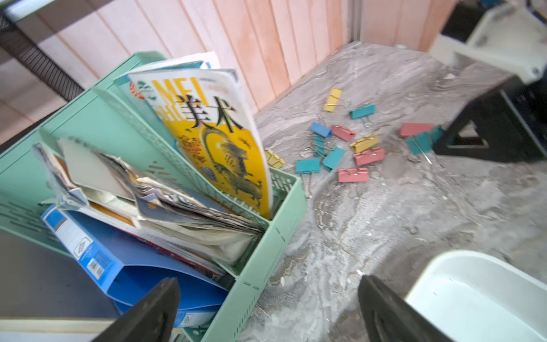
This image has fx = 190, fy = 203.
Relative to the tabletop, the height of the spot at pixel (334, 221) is zero millimetres.
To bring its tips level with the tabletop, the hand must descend two hundred thirty-three millimetres.
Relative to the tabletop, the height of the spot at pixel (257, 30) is one hundred sixty millimetres.
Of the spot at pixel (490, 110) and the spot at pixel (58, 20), the spot at pixel (58, 20) is higher.
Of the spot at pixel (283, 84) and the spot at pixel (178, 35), the spot at pixel (283, 84) is lower.
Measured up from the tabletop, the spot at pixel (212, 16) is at two hundred thirty millimetres.
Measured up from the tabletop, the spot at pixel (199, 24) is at two hundred thirty millimetres.
